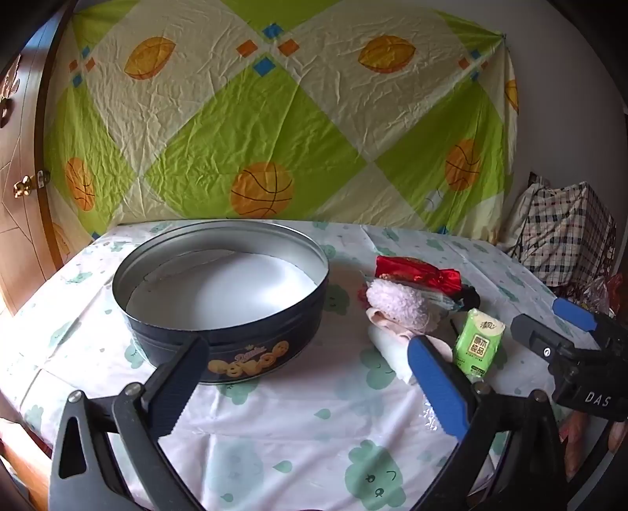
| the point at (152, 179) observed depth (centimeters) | 46.6 |
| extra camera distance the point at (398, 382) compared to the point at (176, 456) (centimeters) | 8.5 |
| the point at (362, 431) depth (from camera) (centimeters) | 16.2 |
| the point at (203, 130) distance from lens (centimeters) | 42.7 |
